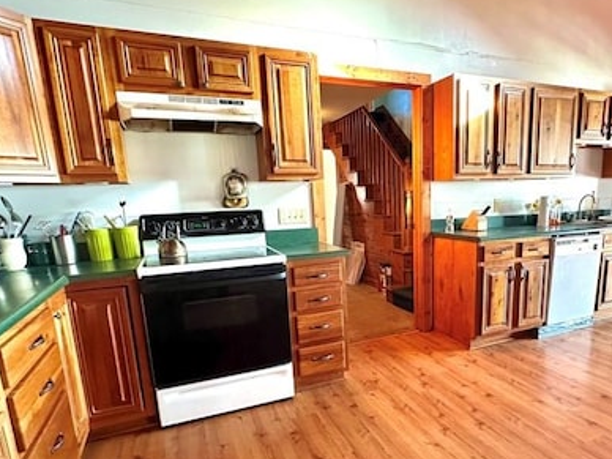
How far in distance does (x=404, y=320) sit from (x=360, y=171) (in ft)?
7.95

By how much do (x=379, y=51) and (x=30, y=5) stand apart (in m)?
2.17

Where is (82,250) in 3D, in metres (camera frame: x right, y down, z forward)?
(-1.29, 0.15, 2.68)

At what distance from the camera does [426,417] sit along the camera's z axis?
2203 millimetres

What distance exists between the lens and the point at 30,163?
2368 mm

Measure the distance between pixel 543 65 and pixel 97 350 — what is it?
167 inches

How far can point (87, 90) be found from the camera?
8.20 feet

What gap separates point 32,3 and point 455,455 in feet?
10.9

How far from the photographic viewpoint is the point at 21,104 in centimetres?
236

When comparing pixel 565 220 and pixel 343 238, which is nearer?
pixel 565 220

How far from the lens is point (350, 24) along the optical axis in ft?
10.7

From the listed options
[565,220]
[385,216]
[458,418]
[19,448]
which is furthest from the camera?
[385,216]

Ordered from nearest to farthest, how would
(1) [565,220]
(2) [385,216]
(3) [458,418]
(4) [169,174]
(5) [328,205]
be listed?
(3) [458,418] → (4) [169,174] → (1) [565,220] → (2) [385,216] → (5) [328,205]

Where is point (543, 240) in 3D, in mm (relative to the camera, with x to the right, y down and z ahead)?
(1955, 95, 3125)

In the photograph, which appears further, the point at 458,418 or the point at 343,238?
the point at 343,238

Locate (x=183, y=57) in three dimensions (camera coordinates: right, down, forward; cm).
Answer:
(-65, -94, 261)

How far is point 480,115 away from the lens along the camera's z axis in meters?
3.27

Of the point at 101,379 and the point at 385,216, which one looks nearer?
the point at 101,379

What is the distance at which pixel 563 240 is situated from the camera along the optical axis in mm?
3153

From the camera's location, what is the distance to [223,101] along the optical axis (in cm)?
253

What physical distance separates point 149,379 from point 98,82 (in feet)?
5.32

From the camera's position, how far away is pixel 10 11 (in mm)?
2374

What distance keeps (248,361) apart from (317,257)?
76 cm
